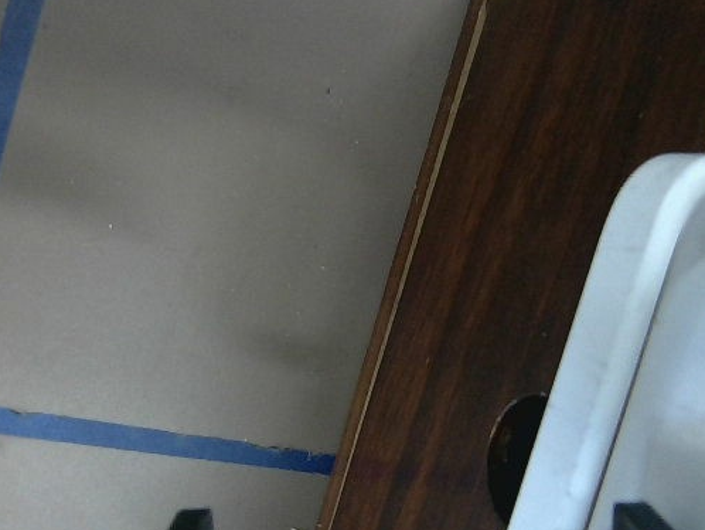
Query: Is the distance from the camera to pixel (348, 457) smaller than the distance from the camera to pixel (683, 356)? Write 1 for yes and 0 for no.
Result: 0
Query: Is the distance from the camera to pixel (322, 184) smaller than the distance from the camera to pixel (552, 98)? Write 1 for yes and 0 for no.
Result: 0
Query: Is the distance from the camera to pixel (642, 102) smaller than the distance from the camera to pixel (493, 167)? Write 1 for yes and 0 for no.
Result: 1
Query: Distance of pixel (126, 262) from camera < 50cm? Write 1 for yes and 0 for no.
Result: 1
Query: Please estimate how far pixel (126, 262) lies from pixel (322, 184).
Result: ~8.2cm
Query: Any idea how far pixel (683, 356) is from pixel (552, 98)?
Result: ~11.0cm
